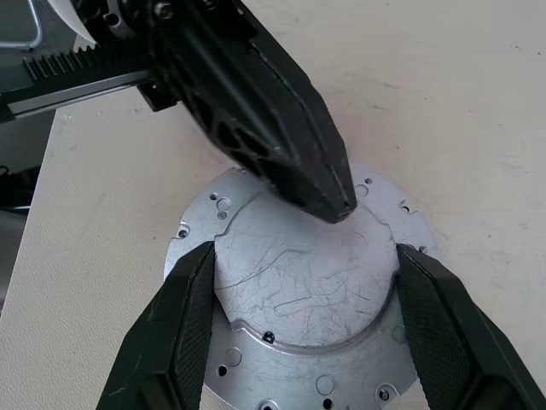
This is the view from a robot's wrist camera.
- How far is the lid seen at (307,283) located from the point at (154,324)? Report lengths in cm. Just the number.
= 4.4
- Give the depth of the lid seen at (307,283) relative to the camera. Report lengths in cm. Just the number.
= 9.6
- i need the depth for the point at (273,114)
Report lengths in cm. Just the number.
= 7.6
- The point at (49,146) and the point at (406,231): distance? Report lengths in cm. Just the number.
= 17.3
